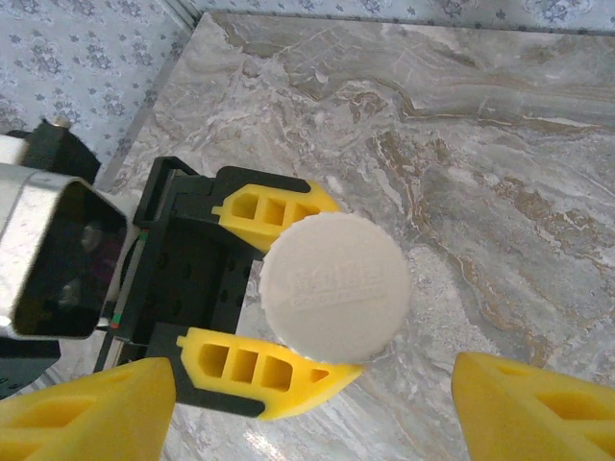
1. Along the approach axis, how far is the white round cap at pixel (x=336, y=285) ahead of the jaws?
around 1.4 centimetres
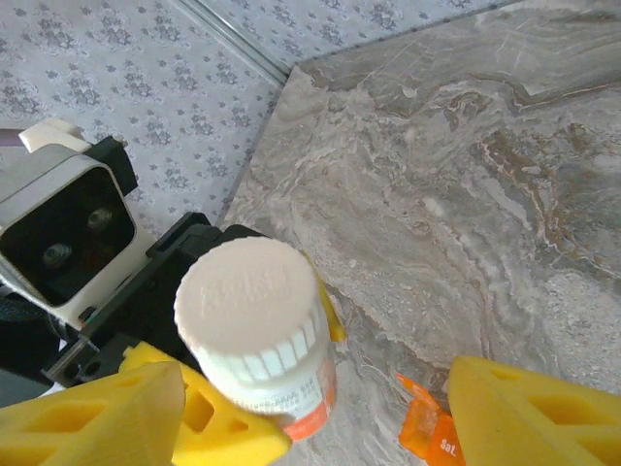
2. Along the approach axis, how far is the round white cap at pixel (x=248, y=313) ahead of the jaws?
around 1.5 centimetres
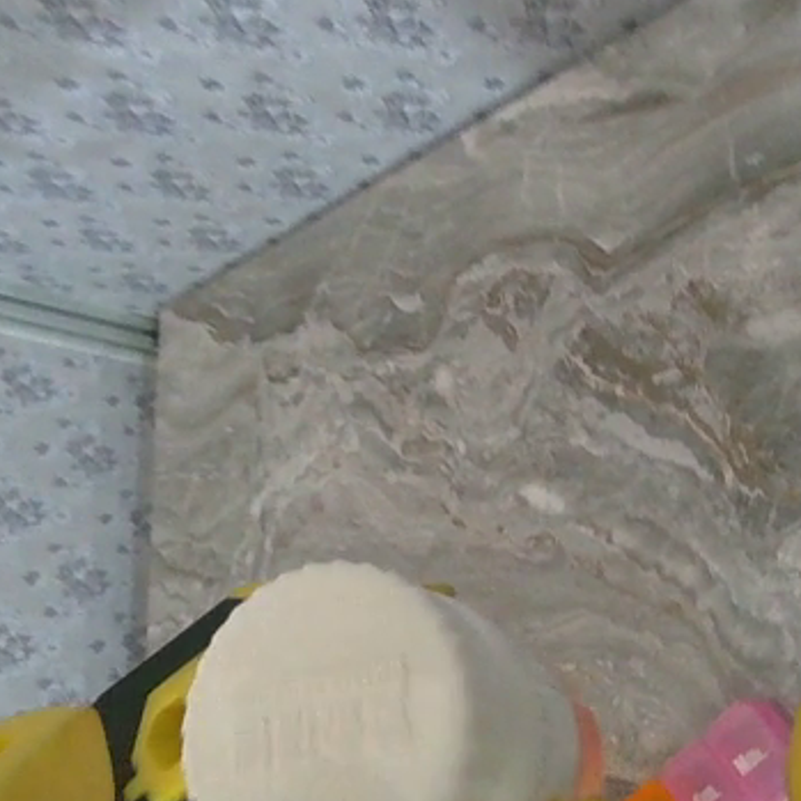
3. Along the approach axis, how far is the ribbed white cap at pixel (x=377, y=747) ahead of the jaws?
around 1.2 centimetres
